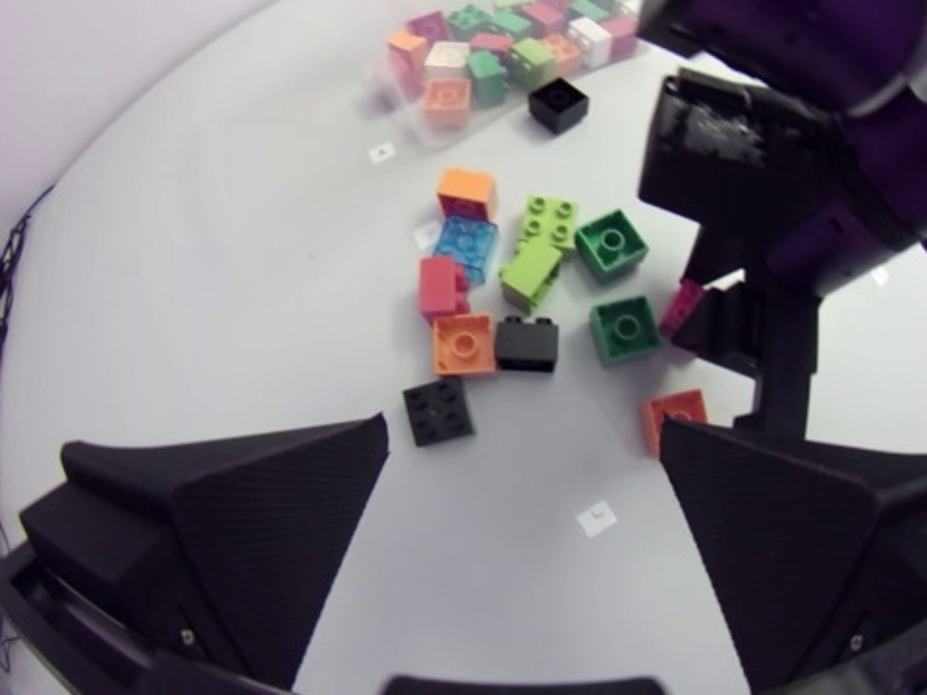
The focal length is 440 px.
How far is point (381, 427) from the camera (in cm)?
10.4
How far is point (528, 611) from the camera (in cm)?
20.4
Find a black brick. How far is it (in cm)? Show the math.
Pixel: (439, 410)
Edge pixels: (431, 382), (445, 440)
Size in pixels = √((445 - 431)² + (440 - 382)²) = 60 px
Physical size ≈ 3.1 cm
Distance from the camera = focal length · physical size / size in pixels = 440 · 3.1 / 60 = 22.7 cm
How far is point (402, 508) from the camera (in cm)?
22.4
